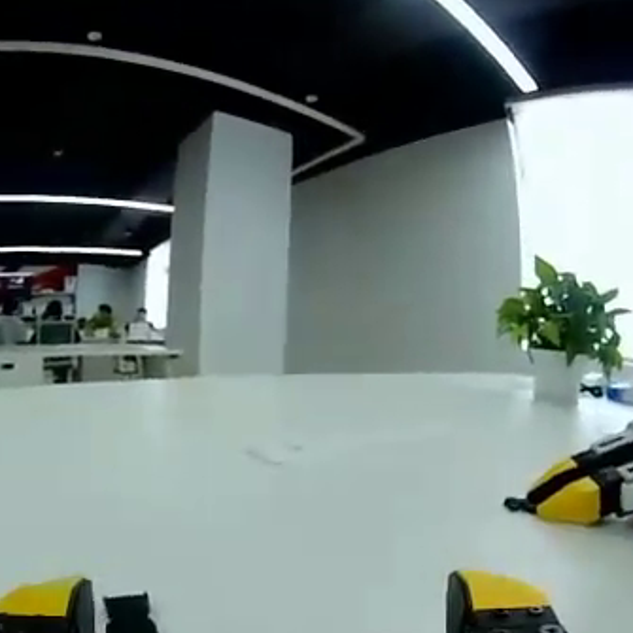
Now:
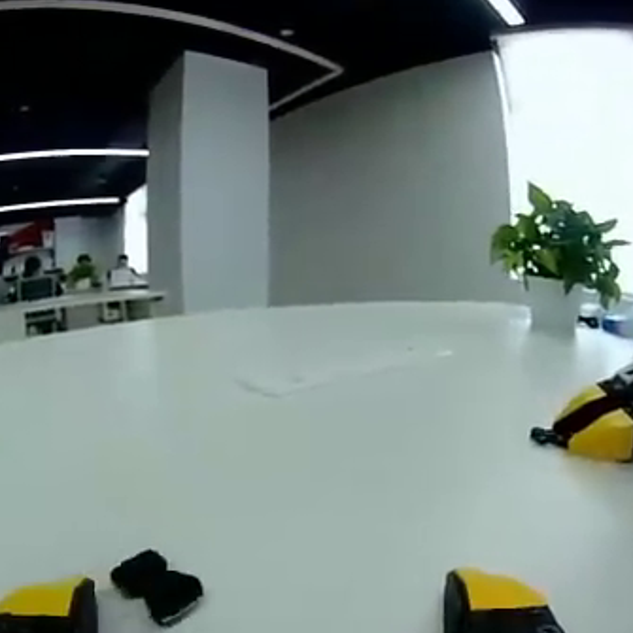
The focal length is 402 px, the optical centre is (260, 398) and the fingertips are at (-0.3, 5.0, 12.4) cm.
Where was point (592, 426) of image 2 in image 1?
[560, 492]
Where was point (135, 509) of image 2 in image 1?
[137, 552]
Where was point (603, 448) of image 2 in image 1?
[571, 512]
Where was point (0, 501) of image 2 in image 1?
[22, 532]
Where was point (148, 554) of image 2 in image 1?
[141, 597]
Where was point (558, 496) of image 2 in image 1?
[529, 556]
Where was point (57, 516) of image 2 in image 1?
[70, 551]
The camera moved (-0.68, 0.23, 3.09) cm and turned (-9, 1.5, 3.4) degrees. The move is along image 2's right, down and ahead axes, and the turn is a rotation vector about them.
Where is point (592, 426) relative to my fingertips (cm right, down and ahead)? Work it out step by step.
In image 1: (560, 492)
Lens distortion: too large to triangulate
Depth by eye ≈ 19.3 cm
Right of the camera ≈ 21.5 cm
Down from the camera ≈ 1.8 cm
Offset = (right, down, depth) - fingertips = (21.5, 1.8, 19.3) - (-0.3, 5.0, 12.4) = (21.8, -3.2, 6.9) cm
Between the fingers? no
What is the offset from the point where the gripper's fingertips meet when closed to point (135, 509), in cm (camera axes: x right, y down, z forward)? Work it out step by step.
In image 1: (137, 552)
Lens distortion: too large to triangulate
Depth by eye ≈ 17.3 cm
Right of the camera ≈ -5.7 cm
Down from the camera ≈ 5.1 cm
Offset = (right, down, depth) - fingertips = (-5.7, 5.1, 17.3) - (-0.3, 5.0, 12.4) = (-5.4, 0.1, 4.9) cm
Between the fingers? no
